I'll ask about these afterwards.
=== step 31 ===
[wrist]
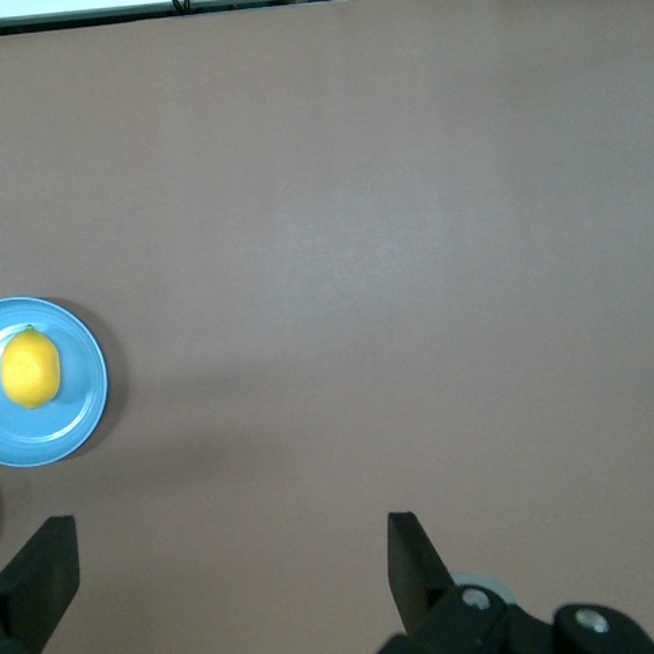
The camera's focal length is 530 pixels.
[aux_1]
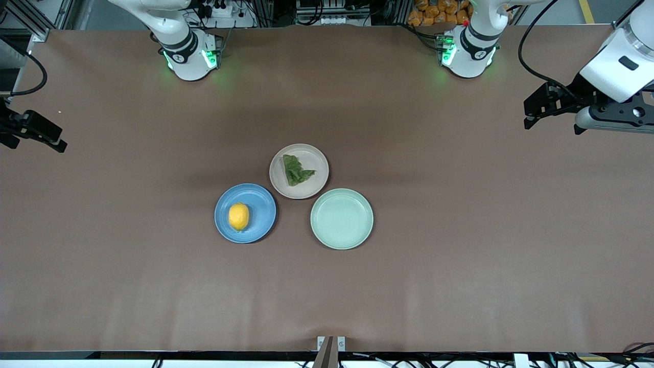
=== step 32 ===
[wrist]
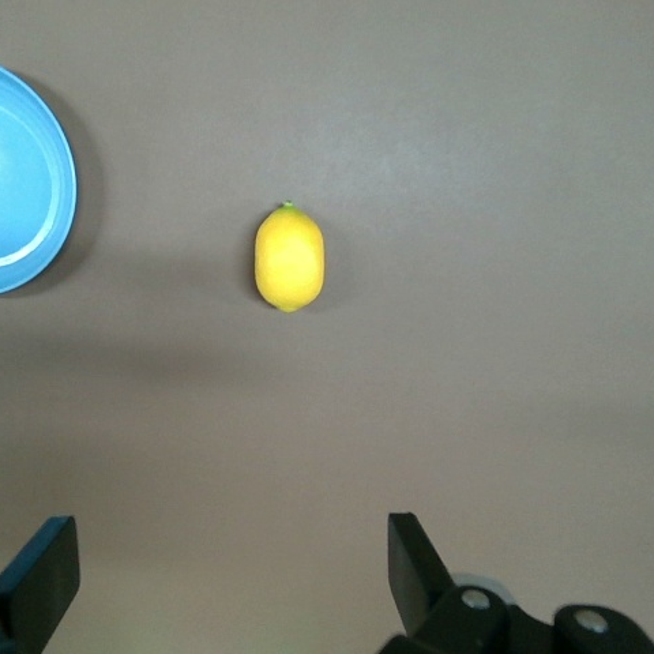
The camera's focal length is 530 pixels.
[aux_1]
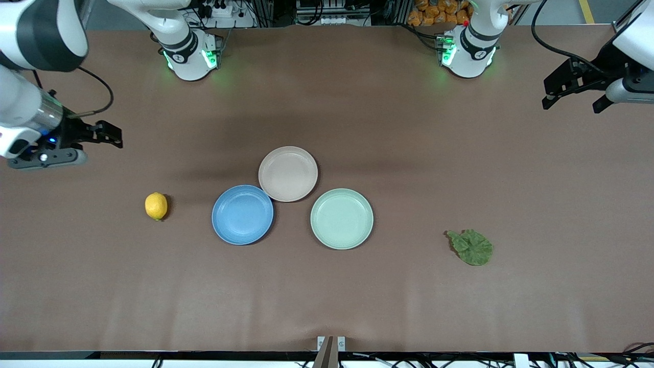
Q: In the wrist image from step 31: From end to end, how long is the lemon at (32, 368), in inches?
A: 3.5
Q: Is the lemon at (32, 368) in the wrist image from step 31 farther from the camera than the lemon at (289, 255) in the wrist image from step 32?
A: Yes
